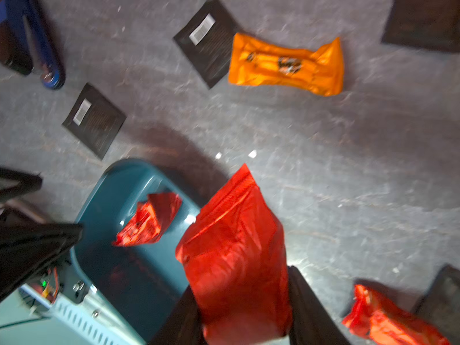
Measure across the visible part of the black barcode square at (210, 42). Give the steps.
Actual span ≈ 8.3 cm
Edges: (188, 61), (237, 22)
Span in pixels = √((237 − 188)² + (61 − 22)²) = 63 px
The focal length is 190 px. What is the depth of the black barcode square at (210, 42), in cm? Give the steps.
Distance = focal length × actual span ÷ span in pixels = 190 × 8.3 ÷ 63 = 25.0 cm
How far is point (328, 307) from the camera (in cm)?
25.2
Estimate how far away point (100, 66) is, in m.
0.307
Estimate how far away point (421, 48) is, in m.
0.220
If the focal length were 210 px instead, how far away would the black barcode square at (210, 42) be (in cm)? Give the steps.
Distance = focal length × actual span ÷ span in pixels = 210 × 8.3 ÷ 63 = 27.7 cm
